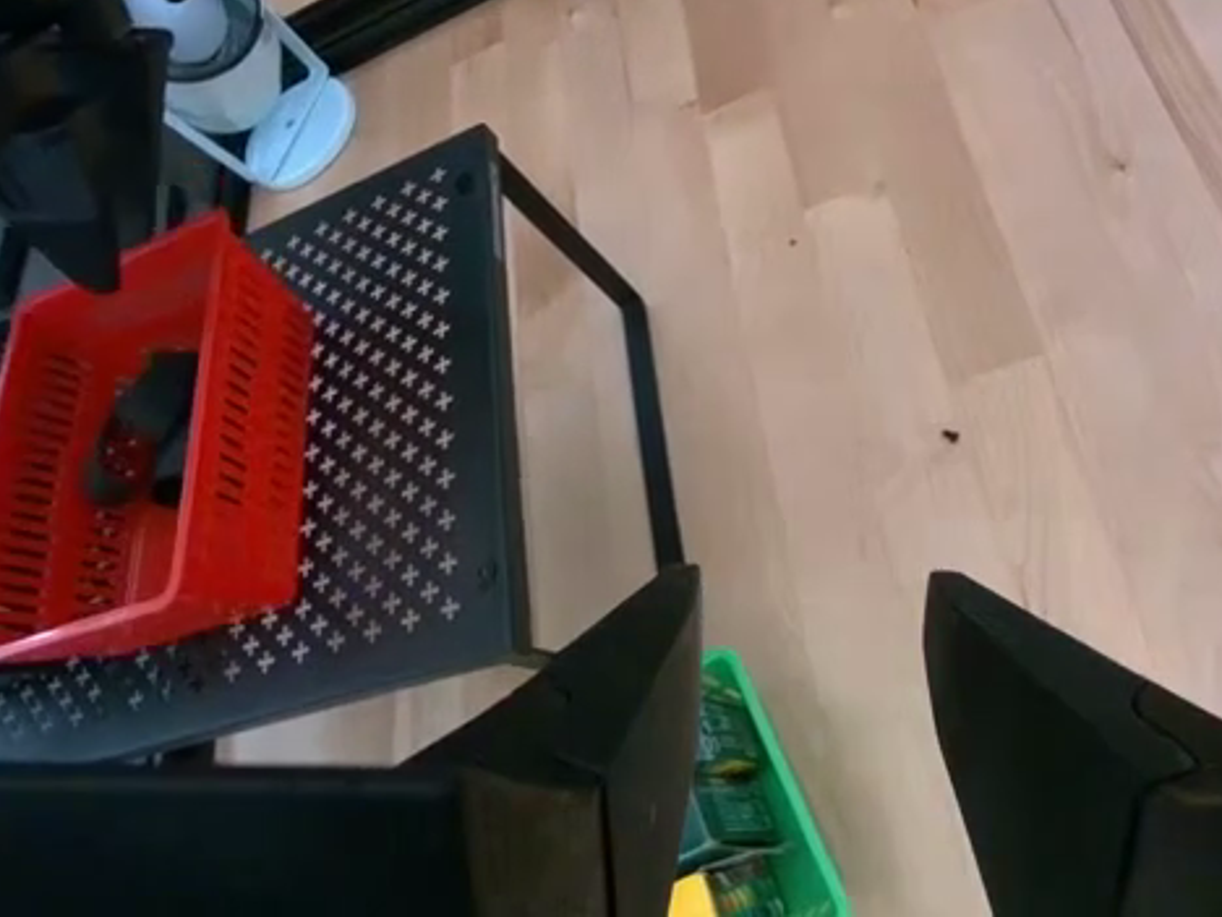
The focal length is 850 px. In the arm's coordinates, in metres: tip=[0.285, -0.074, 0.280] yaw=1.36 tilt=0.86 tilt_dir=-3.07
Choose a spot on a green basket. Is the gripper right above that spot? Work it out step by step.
Green basket: at (805, 847)
Where the gripper would land: (972, 791)
Error right in the picture ≈ -0.061 m
Error up in the picture ≈ -0.021 m
Picture right, in the arm's axes = (cos(yaw), sin(yaw)) = (cos(1.36), sin(1.36)) = (0.209, 0.978)
Picture up, in the arm's axes = (-sin(yaw), cos(yaw)) = (-0.978, 0.209)
Move = error right · picture right + error up · picture up = -0.061 · (0.209, 0.978) + (-0.021) · (-0.978, 0.209) = (0.008, -0.064) m
Goal = tip + move = (0.285, -0.074) + (0.008, -0.064) = (0.293, -0.138) m
Distance to move = √(0.008² + (-0.064)²) = 0.064 m
Lined up (within 0.02 m)? 0.064 ≥ 0.02, so no
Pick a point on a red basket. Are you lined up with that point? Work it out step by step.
Red basket: at (84, 578)
Where the gripper would land: (972, 791)
Error right in the picture ≈ -0.297 m
Error up in the picture ≈ 0.067 m
Picture right, in the arm's axes = (cos(yaw), sin(yaw)) = (cos(1.36), sin(1.36)) = (0.209, 0.978)
Picture up, in the arm's axes = (-sin(yaw), cos(yaw)) = (-0.978, 0.209)
Move = error right · picture right + error up · picture up = -0.297 · (0.209, 0.978) + 0.067 · (-0.978, 0.209) = (-0.128, -0.276) m
Goal = tip + move = (0.285, -0.074) + (-0.128, -0.276) = (0.157, -0.350) m
Distance to move = √((-0.128)² + (-0.276)²) = 0.304 m
Lined up (within 0.02 m)? 0.304 ≥ 0.02, so no
